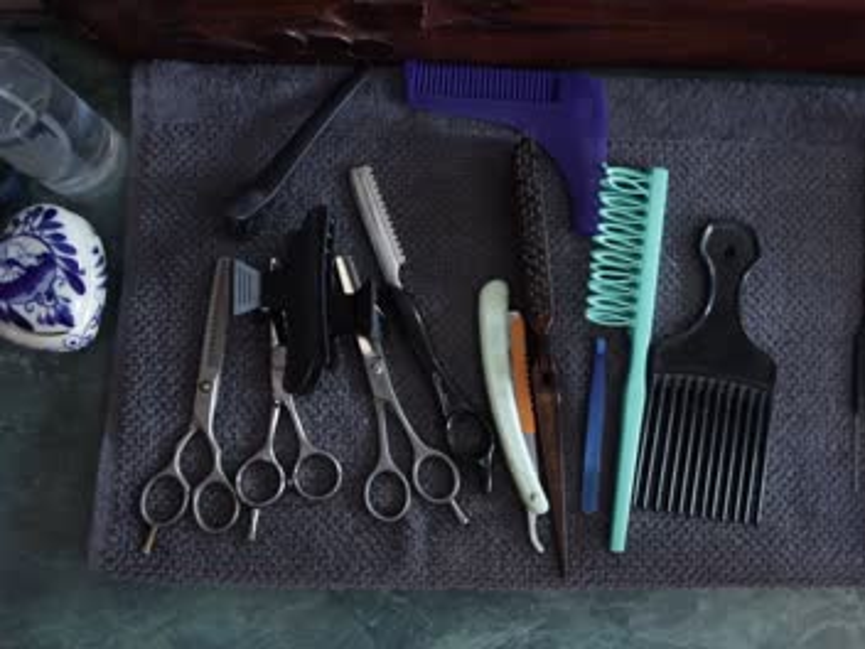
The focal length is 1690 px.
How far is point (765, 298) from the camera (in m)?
0.950
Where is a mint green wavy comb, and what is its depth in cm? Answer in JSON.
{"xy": [627, 301], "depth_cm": 93.7}
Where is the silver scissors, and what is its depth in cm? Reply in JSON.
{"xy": [200, 426], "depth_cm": 91.1}
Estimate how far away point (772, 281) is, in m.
0.953
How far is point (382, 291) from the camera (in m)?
0.923
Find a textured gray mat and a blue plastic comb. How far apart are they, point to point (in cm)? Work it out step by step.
Textured gray mat: at (468, 249), depth ≈ 94.5 cm
Blue plastic comb: at (529, 114), depth ≈ 95.3 cm
Offset across the image ≈ 8.4 cm
Depth offset = 95.3 - 94.5 = 0.8 cm
Total distance = √(offset across the image² + depth offset²) = √(8.4² + 0.8²) = 8.4 cm
